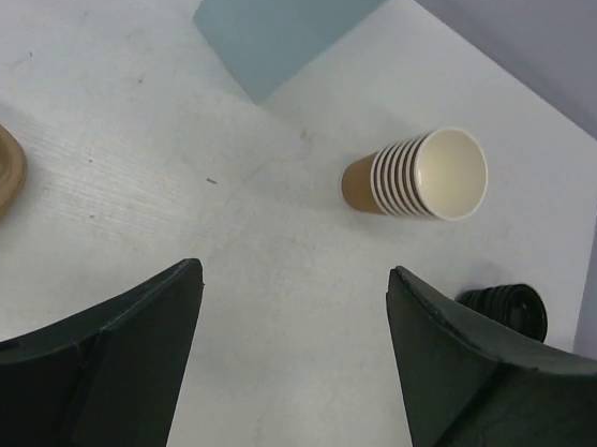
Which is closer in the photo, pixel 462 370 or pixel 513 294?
pixel 462 370

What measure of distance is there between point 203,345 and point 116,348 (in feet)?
1.296

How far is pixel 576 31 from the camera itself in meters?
0.582

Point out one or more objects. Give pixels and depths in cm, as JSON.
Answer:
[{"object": "light blue paper bag", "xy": [288, 13], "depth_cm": 32.7}]

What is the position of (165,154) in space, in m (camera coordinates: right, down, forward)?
(-0.139, -0.072, 0.443)

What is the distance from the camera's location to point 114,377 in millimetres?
84

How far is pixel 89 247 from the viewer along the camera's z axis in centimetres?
41.1

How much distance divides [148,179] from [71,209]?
77 millimetres

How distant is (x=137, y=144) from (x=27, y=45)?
0.128 metres

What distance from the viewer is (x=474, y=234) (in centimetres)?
64.0

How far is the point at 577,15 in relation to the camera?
21.90 inches

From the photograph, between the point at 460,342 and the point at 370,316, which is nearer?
the point at 460,342

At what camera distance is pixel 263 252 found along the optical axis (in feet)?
1.609

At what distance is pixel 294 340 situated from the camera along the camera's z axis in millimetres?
507

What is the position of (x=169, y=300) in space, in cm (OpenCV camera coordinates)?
(-3.5, 2.1, 11.6)

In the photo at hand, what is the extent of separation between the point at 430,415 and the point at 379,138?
503 mm

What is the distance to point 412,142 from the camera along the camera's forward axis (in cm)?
40.5

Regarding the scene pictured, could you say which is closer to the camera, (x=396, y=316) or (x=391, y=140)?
(x=396, y=316)
